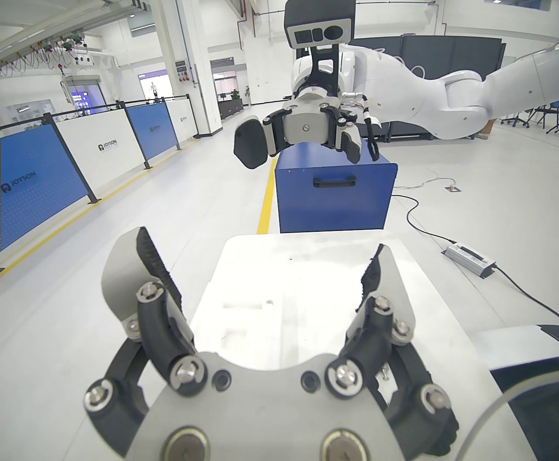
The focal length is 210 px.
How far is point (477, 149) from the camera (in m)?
3.135
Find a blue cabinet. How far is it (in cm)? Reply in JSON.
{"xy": [336, 195], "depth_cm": 73.6}
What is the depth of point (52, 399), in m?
0.873
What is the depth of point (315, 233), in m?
0.753
